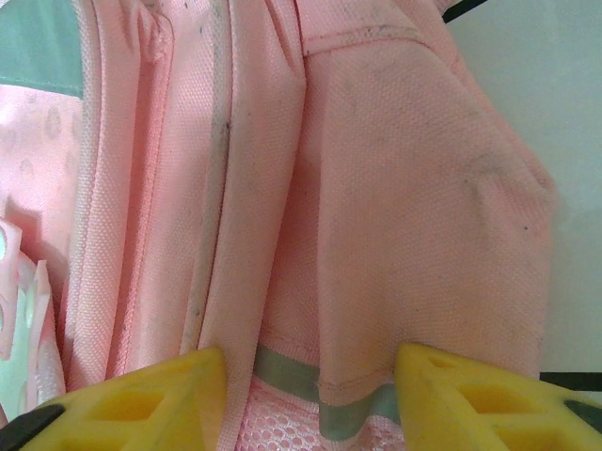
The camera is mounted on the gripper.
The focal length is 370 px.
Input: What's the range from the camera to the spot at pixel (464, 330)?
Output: around 3.3 in
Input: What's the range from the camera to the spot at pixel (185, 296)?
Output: around 3.8 in
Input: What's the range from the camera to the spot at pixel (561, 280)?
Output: around 3.3 in
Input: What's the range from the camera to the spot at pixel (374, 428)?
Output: around 3.7 in
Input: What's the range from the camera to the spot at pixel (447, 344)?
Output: around 3.3 in
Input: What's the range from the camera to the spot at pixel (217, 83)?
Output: around 3.3 in
